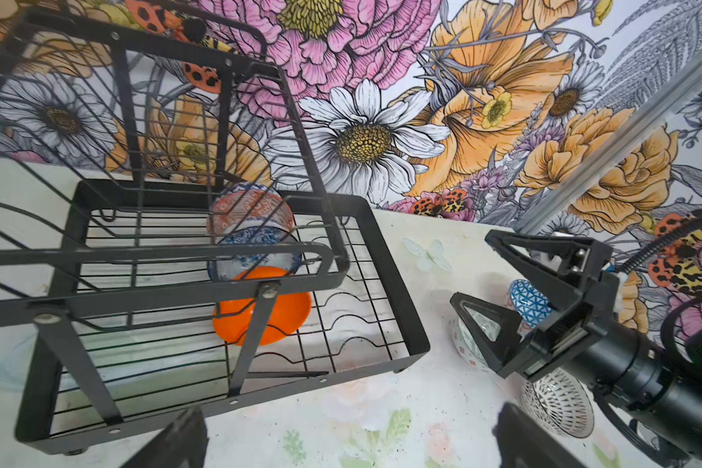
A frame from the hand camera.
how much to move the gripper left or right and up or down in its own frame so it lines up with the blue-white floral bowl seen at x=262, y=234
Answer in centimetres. Move 11.2 centimeters to the left and 5.3 centimeters down.
